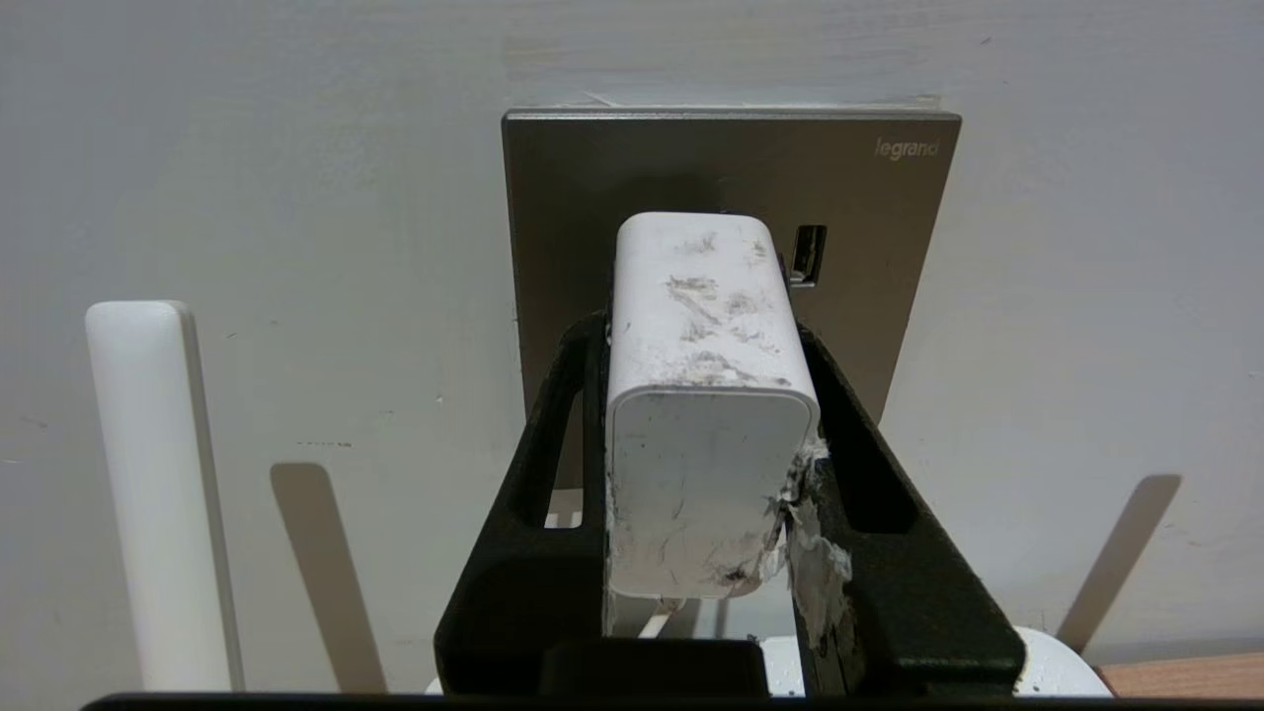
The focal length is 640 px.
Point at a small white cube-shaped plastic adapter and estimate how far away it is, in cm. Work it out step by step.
Position in the image: (713, 411)
Endpoints: (608, 403), (818, 409)
Apparent size = √((818 - 608)² + (409 - 403)²) = 210 px
Physical size ≈ 2.9 cm
Distance = focal length × physical size / apparent size = 640 × 2.9 / 210 = 8.8 cm
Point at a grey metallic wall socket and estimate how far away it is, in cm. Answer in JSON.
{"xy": [835, 174], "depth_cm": 12.9}
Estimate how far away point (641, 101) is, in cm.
12.8
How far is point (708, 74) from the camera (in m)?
0.13
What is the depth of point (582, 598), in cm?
7.3
